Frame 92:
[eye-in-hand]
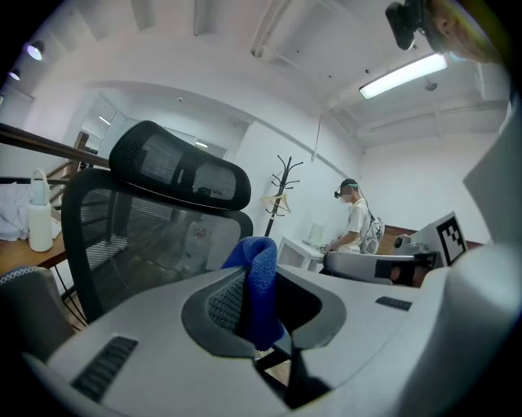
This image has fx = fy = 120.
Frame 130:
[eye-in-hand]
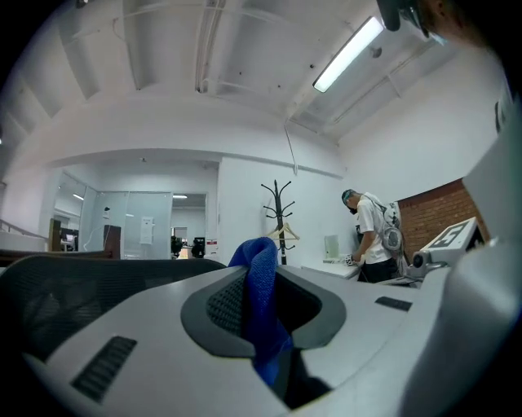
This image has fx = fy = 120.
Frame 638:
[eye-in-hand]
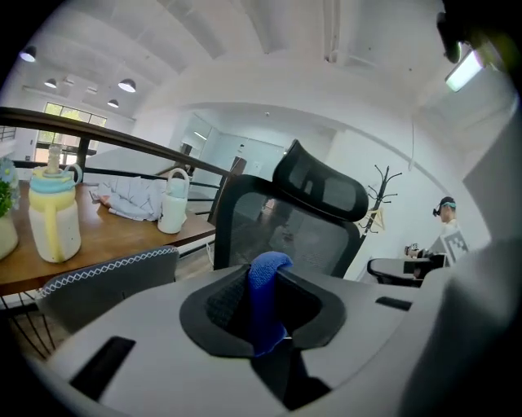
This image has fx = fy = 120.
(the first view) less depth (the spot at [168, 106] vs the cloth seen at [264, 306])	The cloth seen at [264, 306].
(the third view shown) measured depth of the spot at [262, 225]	0.30 m.
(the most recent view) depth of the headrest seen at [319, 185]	0.34 m.
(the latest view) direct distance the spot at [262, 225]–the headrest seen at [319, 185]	0.21 m.
